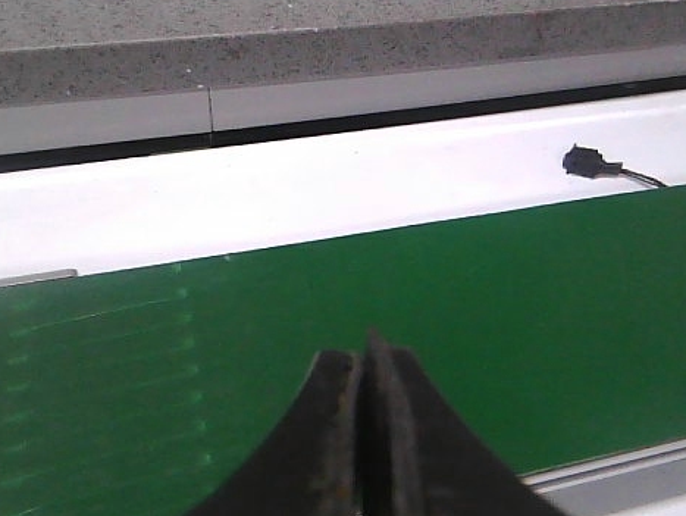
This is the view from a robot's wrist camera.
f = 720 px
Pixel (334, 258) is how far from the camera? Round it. 38 centimeters
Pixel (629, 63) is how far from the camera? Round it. 59 centimeters
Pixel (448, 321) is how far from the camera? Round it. 35 centimeters
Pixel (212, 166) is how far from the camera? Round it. 53 centimeters
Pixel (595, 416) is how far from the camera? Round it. 32 centimeters
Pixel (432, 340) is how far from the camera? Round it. 35 centimeters
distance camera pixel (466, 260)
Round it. 38 centimeters
